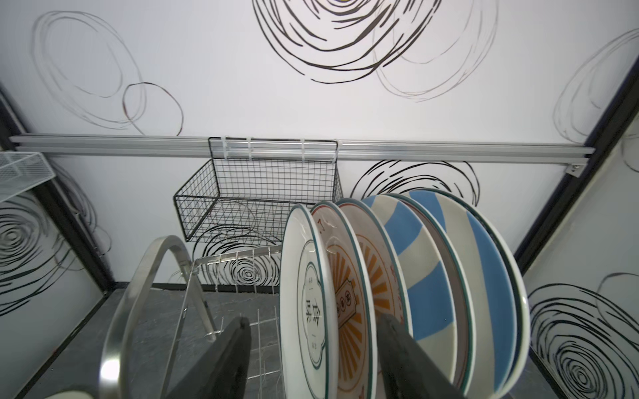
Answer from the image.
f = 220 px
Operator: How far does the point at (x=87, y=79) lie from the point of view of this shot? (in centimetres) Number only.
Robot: 43.4
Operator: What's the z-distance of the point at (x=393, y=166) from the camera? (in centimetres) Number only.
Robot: 50.7
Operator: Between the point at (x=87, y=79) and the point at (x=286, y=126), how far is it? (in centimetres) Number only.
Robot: 39.5
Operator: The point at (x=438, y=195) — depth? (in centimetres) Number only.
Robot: 22.7
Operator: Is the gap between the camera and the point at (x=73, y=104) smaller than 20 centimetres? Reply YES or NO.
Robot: NO
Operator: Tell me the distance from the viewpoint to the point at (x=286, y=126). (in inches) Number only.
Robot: 18.3
